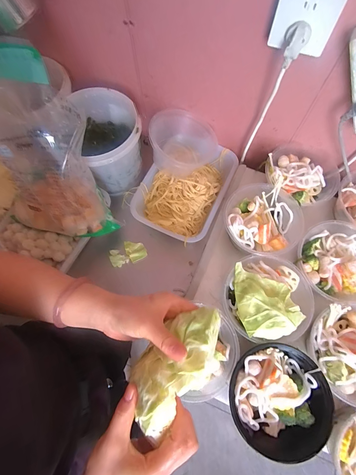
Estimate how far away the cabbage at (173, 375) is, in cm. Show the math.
Edge pixels: (220, 318), (135, 412)
Real size ≈ 14.6 cm
Size in pixels = √((220 - 135)² + (412 - 318)²) = 127 px
Focal length ≈ 250 px
Distance = focal length · real size / size in pixels = 250 · 14.6 / 127 = 28.7 cm
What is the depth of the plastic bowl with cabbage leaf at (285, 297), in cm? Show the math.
Edge pixels: (224, 298), (313, 298)
Real size ≈ 17.4 cm
Size in pixels = 313 - 224 = 89 px
Distance = focal length · real size / size in pixels = 250 · 17.4 / 89 = 48.9 cm
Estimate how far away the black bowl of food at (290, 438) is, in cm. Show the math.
Edge pixels: (281, 343), (281, 463)
Real size ≈ 20.7 cm
Size in pixels = 463 - 343 = 120 px
Distance = focal length · real size / size in pixels = 250 · 20.7 / 120 = 43.1 cm
